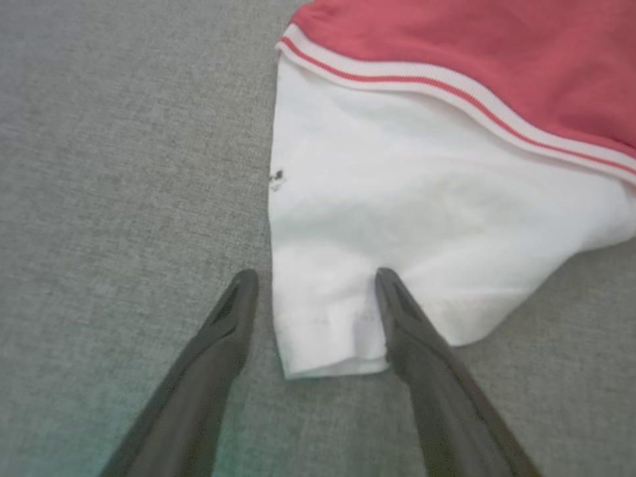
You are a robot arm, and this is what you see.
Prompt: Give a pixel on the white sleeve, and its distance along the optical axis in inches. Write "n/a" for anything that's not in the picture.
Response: 421,211, 4.2 inches

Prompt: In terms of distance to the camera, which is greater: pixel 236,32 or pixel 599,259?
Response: It's pixel 236,32.

